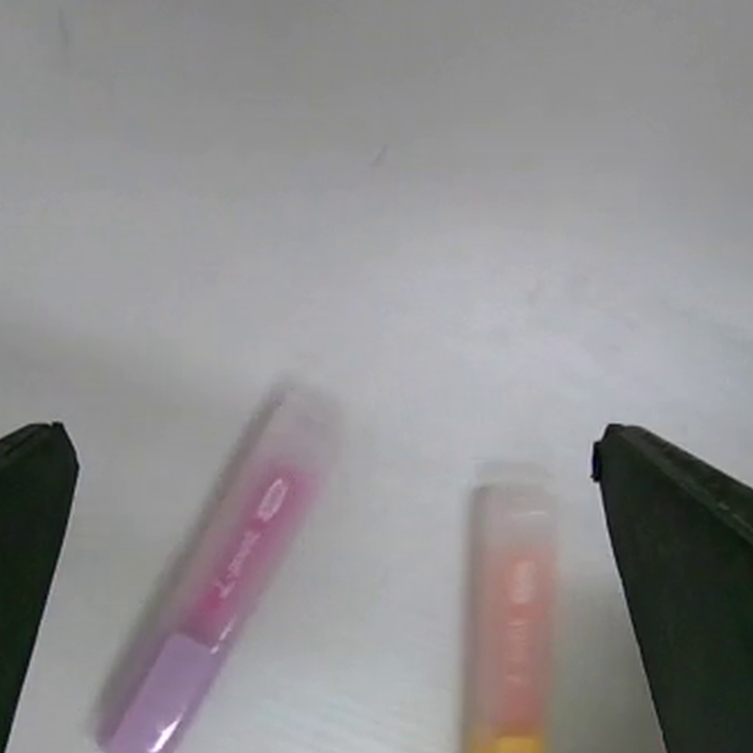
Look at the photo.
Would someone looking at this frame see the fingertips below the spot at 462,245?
yes
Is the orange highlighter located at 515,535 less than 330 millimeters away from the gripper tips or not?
yes
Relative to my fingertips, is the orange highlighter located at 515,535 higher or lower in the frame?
lower
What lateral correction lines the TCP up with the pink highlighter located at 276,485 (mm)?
left: 22 millimeters
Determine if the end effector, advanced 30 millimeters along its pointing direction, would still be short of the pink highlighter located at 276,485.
yes
